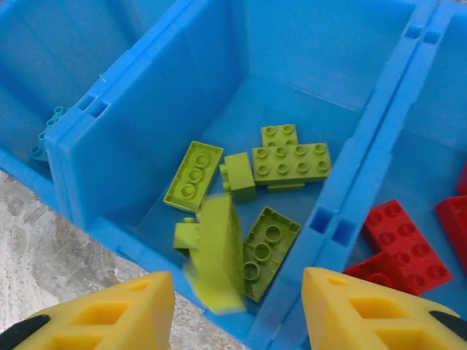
the lime green lego near (219, 251) offset from gripper (L/R) (inches; use signs: + is left): 0.3
remaining fingertip advance to the lime green lego near (219, 251) (inches): 1.9
